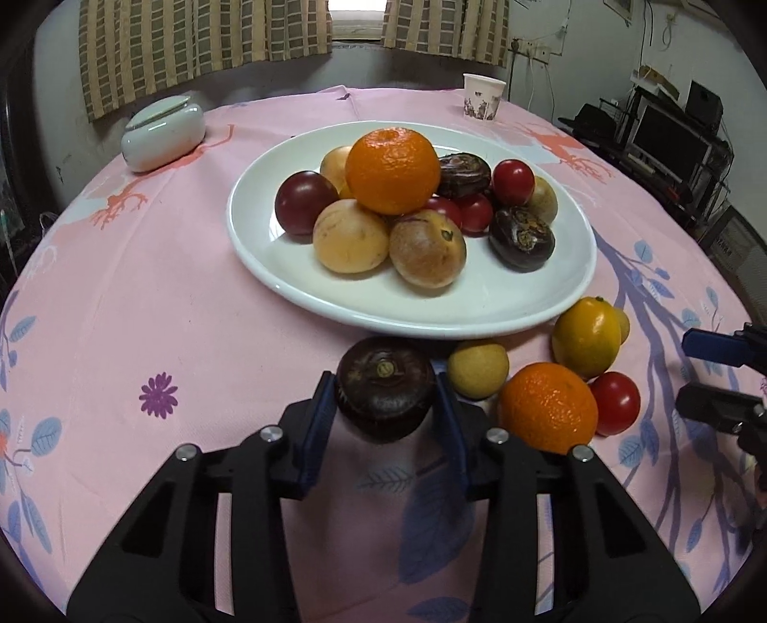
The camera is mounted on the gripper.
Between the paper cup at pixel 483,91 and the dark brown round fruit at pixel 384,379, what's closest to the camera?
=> The dark brown round fruit
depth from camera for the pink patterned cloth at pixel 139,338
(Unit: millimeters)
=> Approx. 129 millimeters
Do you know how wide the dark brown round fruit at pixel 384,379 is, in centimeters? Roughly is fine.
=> Approx. 4 centimeters
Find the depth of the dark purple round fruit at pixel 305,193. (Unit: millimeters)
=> Approx. 155 millimeters
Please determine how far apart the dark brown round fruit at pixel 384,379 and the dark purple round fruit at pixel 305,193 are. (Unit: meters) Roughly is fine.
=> Approx. 0.11 meters
